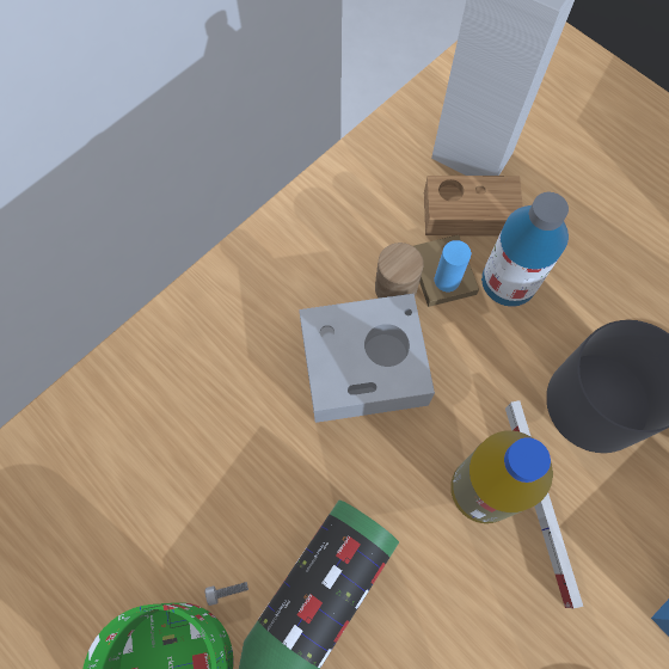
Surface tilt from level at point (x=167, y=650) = 0 degrees
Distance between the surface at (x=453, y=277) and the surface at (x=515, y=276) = 5.8 cm
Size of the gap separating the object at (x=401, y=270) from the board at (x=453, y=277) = 0.4 cm
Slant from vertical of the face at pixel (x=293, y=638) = 88 degrees
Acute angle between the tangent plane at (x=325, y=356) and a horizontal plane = 0 degrees
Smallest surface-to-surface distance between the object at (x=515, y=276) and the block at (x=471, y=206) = 2.4 cm
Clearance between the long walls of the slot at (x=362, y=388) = 1.0 cm
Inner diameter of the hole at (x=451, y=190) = 2.7 cm
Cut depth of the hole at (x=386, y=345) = 2.8 cm
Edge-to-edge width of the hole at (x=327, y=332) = 1.4 cm
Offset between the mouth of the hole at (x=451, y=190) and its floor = 1.1 cm
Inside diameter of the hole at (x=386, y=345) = 4.2 cm
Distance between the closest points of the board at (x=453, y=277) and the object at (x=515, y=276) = 0.9 cm
